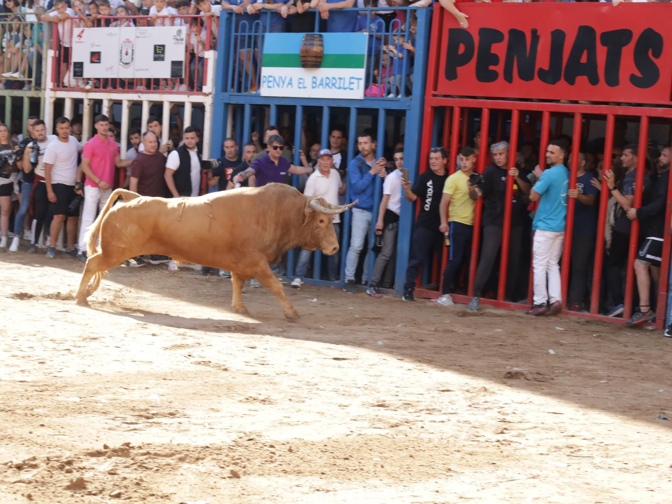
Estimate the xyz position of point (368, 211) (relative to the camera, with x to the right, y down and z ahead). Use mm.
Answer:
(434, -542, 11896)

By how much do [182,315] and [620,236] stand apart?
5.13 metres

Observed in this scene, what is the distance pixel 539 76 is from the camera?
1072 centimetres

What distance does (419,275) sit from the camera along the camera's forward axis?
11657 millimetres

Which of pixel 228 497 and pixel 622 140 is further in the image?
pixel 622 140

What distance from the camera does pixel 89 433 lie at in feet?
17.2

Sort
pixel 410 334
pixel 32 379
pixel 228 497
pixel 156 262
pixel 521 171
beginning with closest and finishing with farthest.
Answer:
1. pixel 228 497
2. pixel 32 379
3. pixel 410 334
4. pixel 521 171
5. pixel 156 262

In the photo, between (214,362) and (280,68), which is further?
(280,68)

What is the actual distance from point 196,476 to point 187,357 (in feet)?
9.13

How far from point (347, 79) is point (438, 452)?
769cm

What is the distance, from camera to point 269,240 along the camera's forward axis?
31.2ft

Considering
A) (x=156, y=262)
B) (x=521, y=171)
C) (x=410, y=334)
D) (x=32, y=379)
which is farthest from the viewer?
(x=156, y=262)

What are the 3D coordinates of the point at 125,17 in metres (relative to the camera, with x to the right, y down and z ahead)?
(-3.47, -3.87, 14.52)

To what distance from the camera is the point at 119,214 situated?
948 cm

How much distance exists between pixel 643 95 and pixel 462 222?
259 cm

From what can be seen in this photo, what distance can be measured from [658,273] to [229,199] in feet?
16.3

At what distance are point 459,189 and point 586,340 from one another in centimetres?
267

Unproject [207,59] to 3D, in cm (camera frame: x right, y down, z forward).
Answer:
(-196, -294, 1342)

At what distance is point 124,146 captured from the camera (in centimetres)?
1432

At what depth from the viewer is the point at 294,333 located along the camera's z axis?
8.80m

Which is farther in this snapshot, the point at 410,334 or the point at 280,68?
the point at 280,68

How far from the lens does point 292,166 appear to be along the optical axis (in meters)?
12.1

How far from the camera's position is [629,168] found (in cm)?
1025
